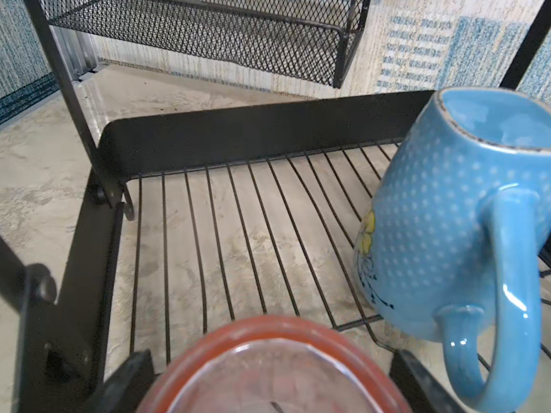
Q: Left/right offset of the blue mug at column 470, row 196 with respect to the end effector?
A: Approximately 3.0 inches to the right.
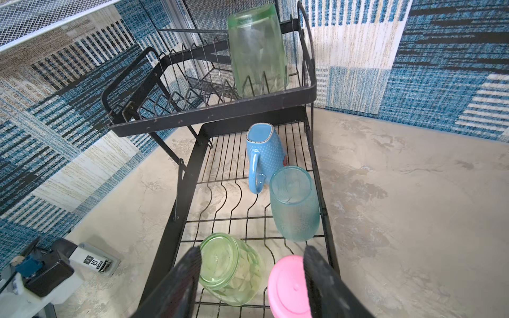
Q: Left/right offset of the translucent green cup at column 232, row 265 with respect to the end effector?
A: Approximately 1.0 inches to the left.
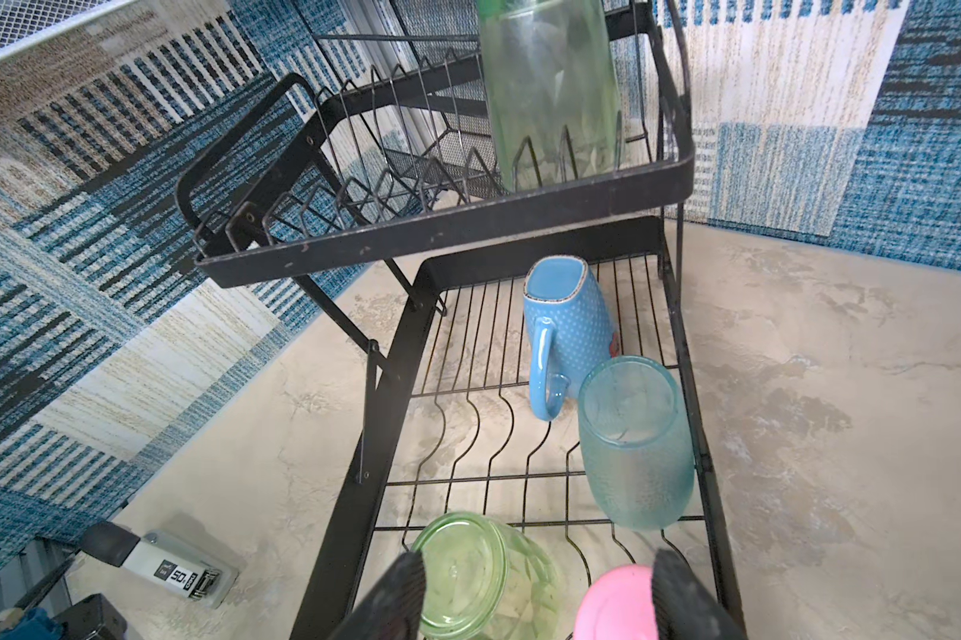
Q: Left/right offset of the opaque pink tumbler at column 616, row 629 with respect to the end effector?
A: Approximately 1.4 inches to the right.
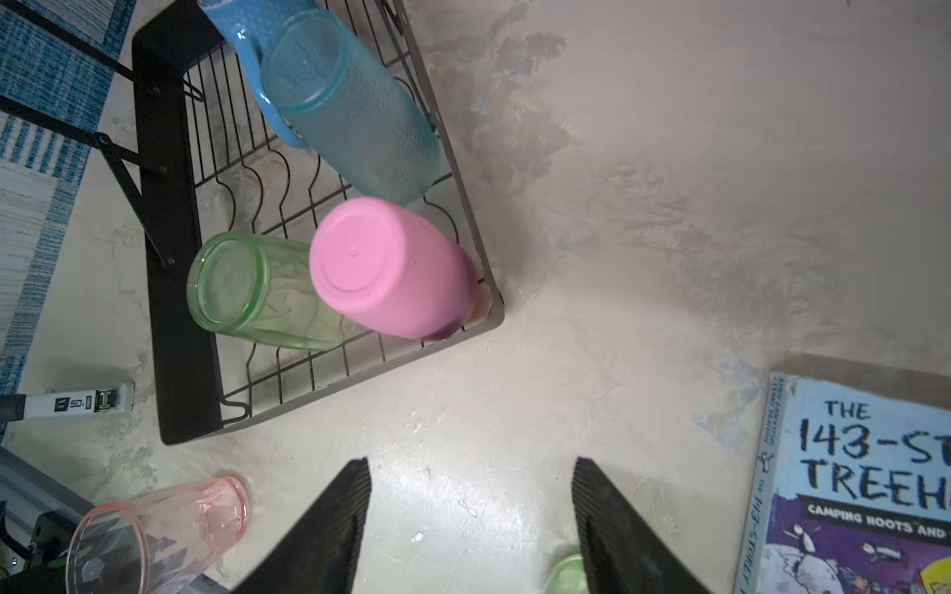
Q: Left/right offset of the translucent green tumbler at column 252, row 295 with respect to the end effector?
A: Approximately 5.5 inches to the left.
